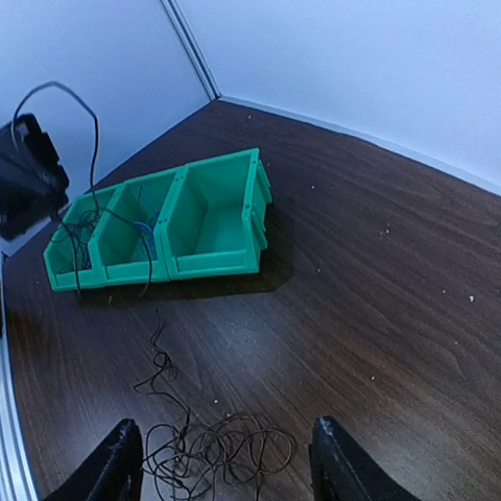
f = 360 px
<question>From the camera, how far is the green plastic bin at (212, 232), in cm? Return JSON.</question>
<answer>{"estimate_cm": 52.7}</answer>
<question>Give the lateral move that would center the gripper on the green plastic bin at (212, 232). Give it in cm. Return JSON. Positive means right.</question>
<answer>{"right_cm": -1.6}</answer>
